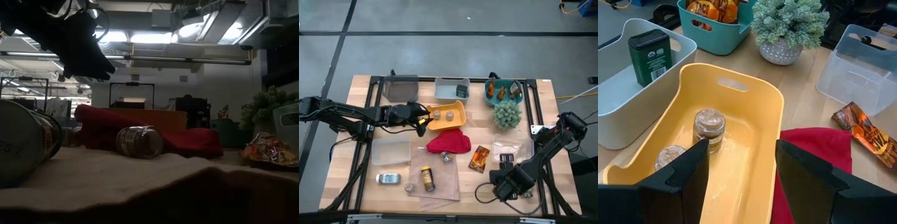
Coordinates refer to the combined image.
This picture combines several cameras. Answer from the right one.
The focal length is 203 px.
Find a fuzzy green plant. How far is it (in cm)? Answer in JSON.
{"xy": [787, 22], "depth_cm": 36.4}
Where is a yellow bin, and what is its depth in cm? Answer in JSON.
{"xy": [766, 112], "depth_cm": 28.5}
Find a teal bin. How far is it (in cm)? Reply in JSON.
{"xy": [728, 34], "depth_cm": 39.7}
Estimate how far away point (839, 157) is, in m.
0.278
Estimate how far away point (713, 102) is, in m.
0.319
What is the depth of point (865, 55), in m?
0.479
